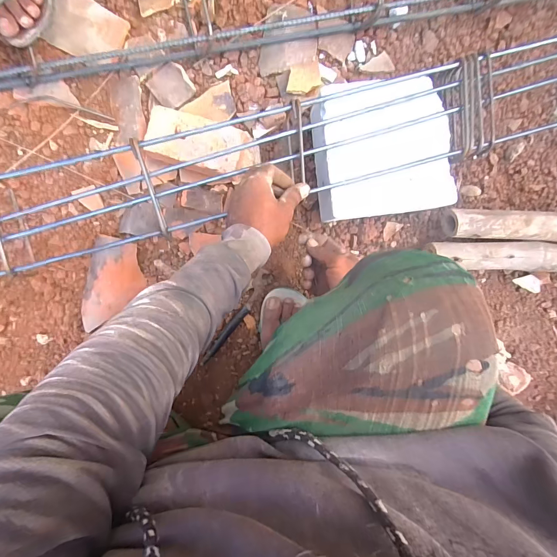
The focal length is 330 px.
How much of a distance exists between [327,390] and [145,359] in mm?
152

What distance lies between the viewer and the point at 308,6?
561mm

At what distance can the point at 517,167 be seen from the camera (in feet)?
2.077

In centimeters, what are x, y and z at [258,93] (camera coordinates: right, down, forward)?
(-3.6, -33.0, 58.2)

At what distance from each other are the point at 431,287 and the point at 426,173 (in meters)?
0.409

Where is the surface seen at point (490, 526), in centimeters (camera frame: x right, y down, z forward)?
(12.0, 14.0, 18.4)

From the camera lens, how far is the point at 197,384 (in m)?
0.647

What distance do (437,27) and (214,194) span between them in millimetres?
496

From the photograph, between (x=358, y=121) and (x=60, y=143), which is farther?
(x=60, y=143)

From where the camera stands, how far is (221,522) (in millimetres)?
192

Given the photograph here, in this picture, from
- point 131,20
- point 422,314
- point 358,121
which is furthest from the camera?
point 131,20

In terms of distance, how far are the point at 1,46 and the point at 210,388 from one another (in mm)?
701

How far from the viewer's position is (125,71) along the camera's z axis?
56.5 centimetres

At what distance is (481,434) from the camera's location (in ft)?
0.712

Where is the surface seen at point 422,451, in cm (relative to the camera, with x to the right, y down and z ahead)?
(9.7, 11.6, 22.0)

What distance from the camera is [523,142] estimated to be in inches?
24.50

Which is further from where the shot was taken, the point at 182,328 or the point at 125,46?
the point at 125,46

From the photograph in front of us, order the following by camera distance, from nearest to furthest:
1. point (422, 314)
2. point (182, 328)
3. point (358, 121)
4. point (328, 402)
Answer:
point (422, 314) < point (328, 402) < point (182, 328) < point (358, 121)

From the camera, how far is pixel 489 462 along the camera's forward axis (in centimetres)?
21.5

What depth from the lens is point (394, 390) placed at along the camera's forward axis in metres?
0.213

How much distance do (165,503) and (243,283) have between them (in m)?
0.213

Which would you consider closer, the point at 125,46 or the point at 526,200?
the point at 125,46

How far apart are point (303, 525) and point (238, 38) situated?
67.9cm
